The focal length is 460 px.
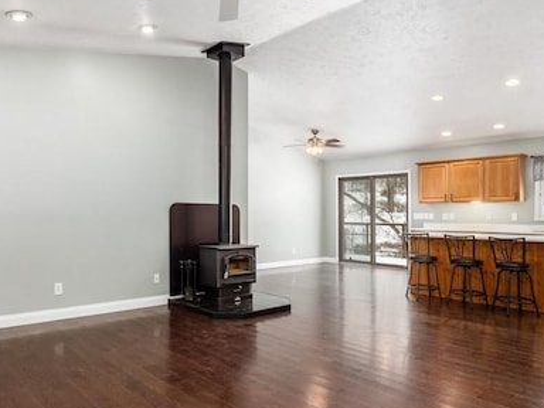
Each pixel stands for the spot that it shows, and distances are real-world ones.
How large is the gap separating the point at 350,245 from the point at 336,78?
18.2ft

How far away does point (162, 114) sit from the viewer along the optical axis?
5707 mm

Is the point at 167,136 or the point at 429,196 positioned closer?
the point at 167,136

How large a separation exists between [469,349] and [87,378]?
3.07 metres

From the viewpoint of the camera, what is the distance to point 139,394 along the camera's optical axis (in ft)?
9.48

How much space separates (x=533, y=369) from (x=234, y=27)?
385 centimetres

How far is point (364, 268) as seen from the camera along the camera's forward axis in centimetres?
943

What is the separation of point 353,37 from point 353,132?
3764mm

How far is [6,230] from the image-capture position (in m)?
4.57

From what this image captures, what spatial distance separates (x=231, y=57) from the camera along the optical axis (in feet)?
17.1

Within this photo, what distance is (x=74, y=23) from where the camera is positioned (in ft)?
13.2

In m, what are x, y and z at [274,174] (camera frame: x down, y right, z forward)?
(-0.60, 0.03, 9.77)

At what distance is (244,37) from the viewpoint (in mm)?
4830

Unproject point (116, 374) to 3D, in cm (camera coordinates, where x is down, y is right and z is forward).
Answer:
(124, -113, 326)

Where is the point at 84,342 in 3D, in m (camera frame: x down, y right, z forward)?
(1.25, -1.70, 4.05)

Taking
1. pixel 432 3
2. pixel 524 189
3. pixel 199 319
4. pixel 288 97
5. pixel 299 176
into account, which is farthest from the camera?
pixel 299 176

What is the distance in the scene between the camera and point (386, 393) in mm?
2959

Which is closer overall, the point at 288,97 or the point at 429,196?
the point at 288,97

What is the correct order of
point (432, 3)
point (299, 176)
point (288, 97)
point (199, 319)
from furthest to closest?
point (299, 176), point (288, 97), point (199, 319), point (432, 3)

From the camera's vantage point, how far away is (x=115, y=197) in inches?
210

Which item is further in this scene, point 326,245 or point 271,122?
point 326,245

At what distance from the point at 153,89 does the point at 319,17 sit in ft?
7.77

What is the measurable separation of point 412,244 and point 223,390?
14.9 feet
